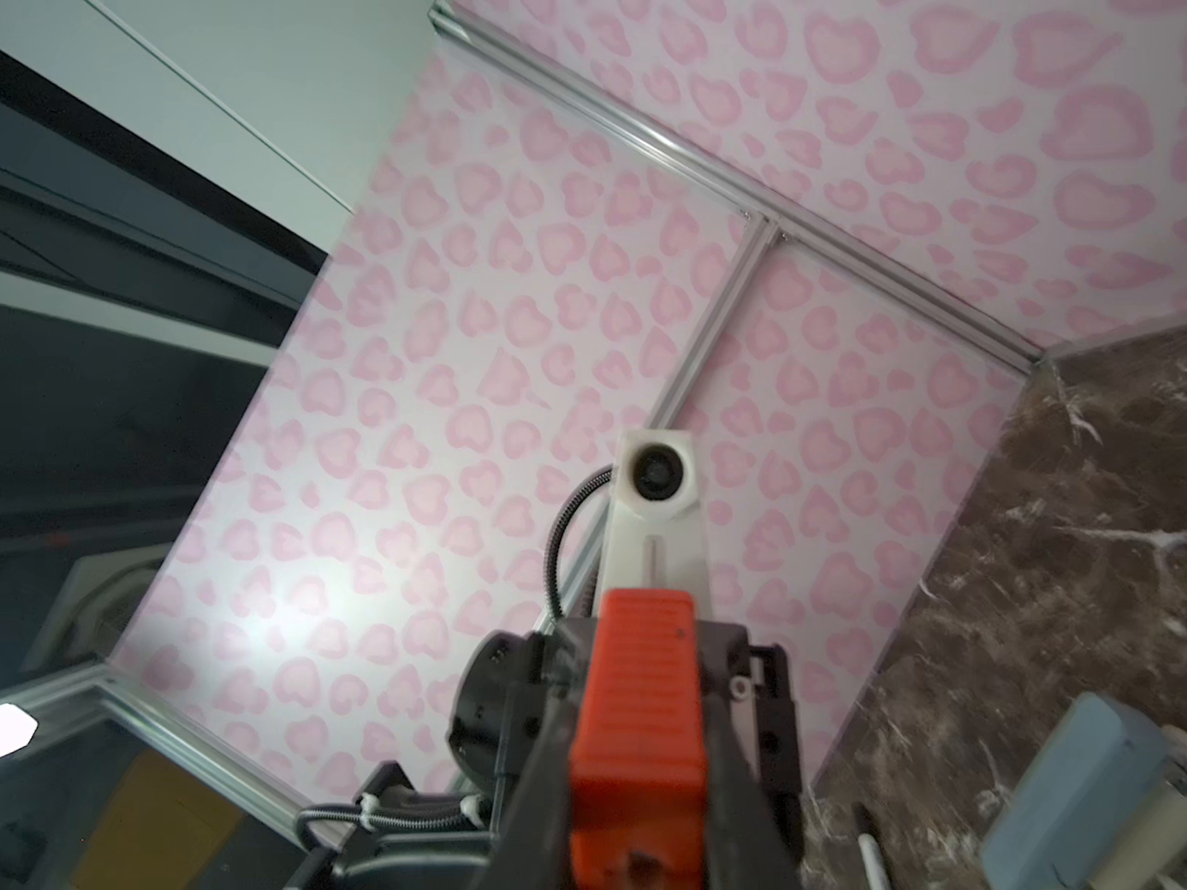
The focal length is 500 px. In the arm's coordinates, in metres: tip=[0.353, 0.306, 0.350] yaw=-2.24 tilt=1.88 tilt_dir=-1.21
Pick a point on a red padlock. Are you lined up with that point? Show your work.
Red padlock: at (643, 694)
Going straight down, the gripper lands: below the picture
Gap right in the picture ~ 0.010 m
Gap up in the picture ~ -0.015 m (measured in the arm's xy plane; from this camera angle, the point appears above the landing spot)
Picture right, in the arm's axes = (cos(yaw), sin(yaw)) = (cos(-2.24), sin(-2.24)) = (-0.620, -0.784)
Picture up, in the arm's axes = (-sin(yaw), cos(yaw)) = (0.784, -0.620)
Move = gap right * picture right + gap up * picture up = 0.010 * (-0.620, -0.784) + (-0.015) * (0.784, -0.620) = (-0.018, 0.001) m
Target = tip + move = (0.353, 0.306) + (-0.018, 0.001) = (0.335, 0.307) m
Distance to move = sqrt((-0.018)**2 + 0.001**2) = 0.018 m
Lined up (within 0.02 m)? 0.018 < 0.02, so yes
